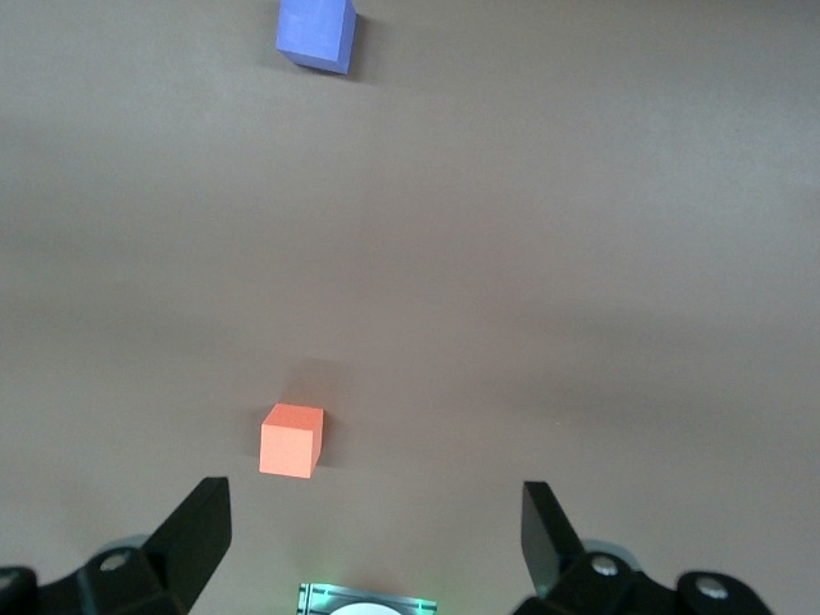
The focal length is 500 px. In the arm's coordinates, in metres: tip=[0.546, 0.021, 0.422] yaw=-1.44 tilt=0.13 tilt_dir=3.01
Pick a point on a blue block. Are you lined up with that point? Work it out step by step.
Blue block: pixel (314, 35)
Going straight down, the gripper lands at: (411, 274)
Gap right in the picture ≈ -0.088 m
Gap up in the picture ≈ 0.237 m
Picture right, in the arm's axes = (cos(yaw), sin(yaw)) = (cos(-1.44), sin(-1.44)) = (0.130, -0.991)
Picture up, in the arm's axes = (-sin(yaw), cos(yaw)) = (0.991, 0.130)
Move = gap right × picture right + gap up × picture up = -0.088 × (0.130, -0.991) + 0.237 × (0.991, 0.130) = (0.223, 0.118) m
New position = tip + move = (0.546, 0.021) + (0.223, 0.118) = (0.769, 0.139) m
Distance to move = √(0.223² + 0.118²) = 0.252 m
Lined up (within 0.02 m)? 0.252 ≥ 0.02, so no
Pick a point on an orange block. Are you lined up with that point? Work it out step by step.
Orange block: pixel (291, 428)
Going straight down, the gripper lands at: (411, 274)
Gap right in the picture ≈ -0.138 m
Gap up in the picture ≈ -0.169 m
Picture right, in the arm's axes = (cos(yaw), sin(yaw)) = (cos(-1.44), sin(-1.44)) = (0.130, -0.991)
Picture up, in the arm's axes = (-sin(yaw), cos(yaw)) = (0.991, 0.130)
Move = gap right × picture right + gap up × picture up = -0.138 × (0.130, -0.991) + (-0.169) × (0.991, 0.130) = (-0.185, 0.115) m
New position = tip + move = (0.546, 0.021) + (-0.185, 0.115) = (0.361, 0.136) m
Distance to move = √((-0.185)² + 0.115²) = 0.218 m
Lined up (within 0.02 m)? 0.218 ≥ 0.02, so no
